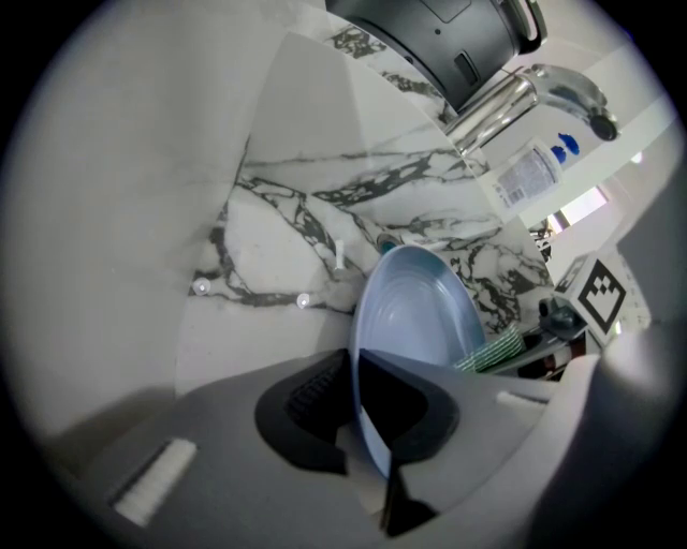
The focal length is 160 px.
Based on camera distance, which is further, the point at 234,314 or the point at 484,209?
the point at 484,209

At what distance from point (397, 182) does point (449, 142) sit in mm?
67

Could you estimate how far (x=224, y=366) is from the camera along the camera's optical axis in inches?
2.78

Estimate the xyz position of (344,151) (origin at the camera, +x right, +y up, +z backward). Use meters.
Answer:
(-0.002, 0.109, -0.126)

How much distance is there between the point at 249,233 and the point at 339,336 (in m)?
0.106

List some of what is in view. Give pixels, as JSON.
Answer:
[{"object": "chrome tap", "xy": [536, 91]}]

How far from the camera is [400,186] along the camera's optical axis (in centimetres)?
16.2

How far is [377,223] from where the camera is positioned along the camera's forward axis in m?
0.217

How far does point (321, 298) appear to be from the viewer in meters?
0.124

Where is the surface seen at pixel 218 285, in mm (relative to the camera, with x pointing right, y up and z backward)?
(-81, -9, -86)

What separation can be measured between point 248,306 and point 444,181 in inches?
8.76

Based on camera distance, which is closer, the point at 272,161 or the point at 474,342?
the point at 272,161

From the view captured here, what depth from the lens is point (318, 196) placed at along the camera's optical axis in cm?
17.0

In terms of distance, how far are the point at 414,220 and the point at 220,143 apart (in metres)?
0.231

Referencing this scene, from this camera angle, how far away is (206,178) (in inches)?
3.77

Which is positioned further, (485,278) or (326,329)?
(485,278)

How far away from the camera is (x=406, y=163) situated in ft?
0.447

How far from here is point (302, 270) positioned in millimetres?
125
